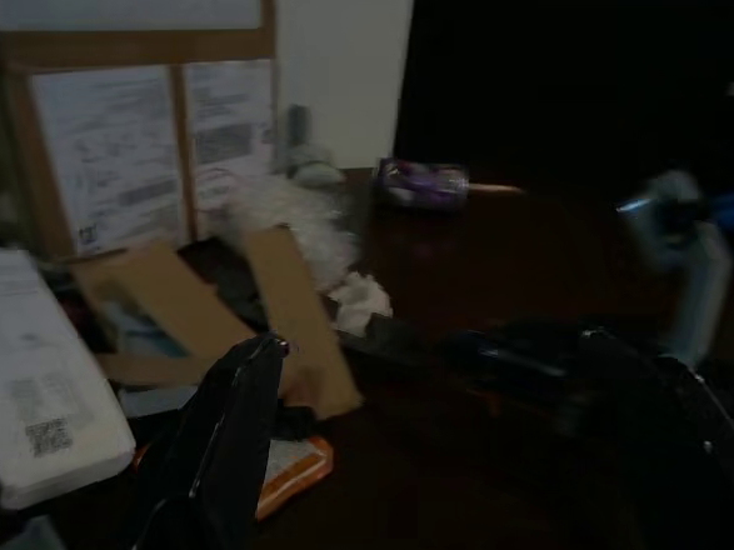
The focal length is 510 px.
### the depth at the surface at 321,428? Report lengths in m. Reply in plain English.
Roughly 0.306 m.

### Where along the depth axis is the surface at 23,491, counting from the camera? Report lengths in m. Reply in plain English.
Maybe 0.220 m.

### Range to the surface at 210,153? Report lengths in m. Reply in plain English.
Approximately 0.465 m.

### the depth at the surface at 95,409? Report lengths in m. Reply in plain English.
Estimated at 0.253 m.

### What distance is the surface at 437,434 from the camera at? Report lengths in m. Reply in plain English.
About 0.310 m from the camera.

